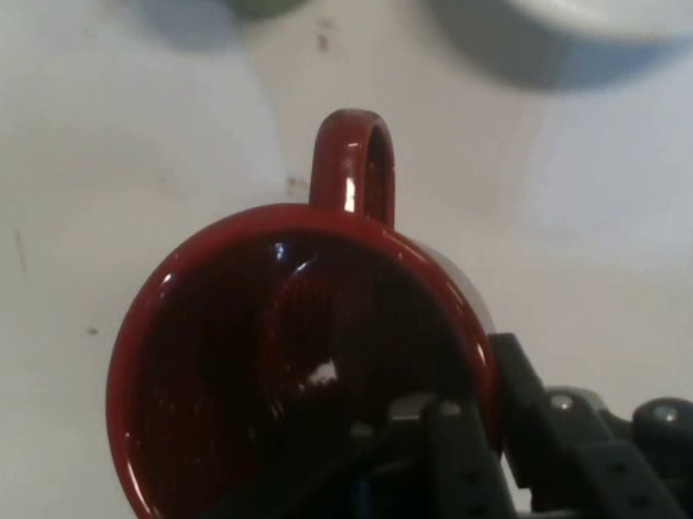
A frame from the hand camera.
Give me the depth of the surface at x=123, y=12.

0.383 m

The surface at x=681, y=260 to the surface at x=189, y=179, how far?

0.222 m

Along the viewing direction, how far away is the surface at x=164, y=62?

0.384 m

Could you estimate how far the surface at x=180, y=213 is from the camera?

0.387 m

